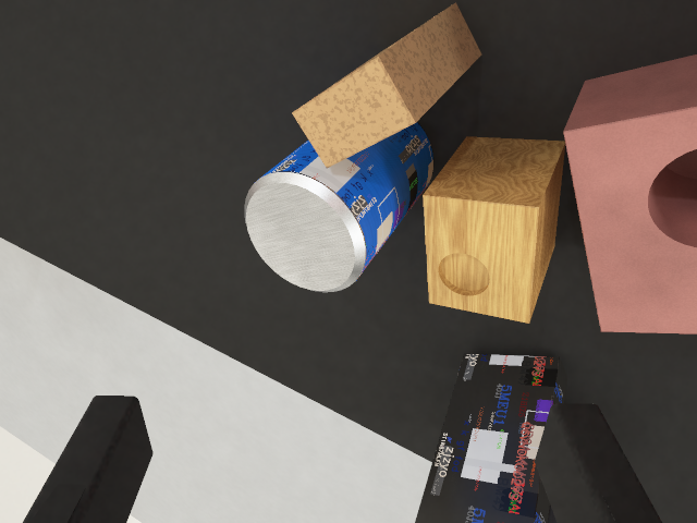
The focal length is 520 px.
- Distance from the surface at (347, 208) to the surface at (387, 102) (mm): 55 millimeters
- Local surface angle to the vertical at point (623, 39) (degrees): 90°
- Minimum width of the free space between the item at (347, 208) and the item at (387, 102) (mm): 5 millimeters
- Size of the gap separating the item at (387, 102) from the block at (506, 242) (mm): 38 millimeters
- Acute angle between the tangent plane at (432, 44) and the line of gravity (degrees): 0°
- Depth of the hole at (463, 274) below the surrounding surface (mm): 5 millimeters
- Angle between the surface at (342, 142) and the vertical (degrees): 90°
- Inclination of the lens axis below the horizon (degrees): 45°
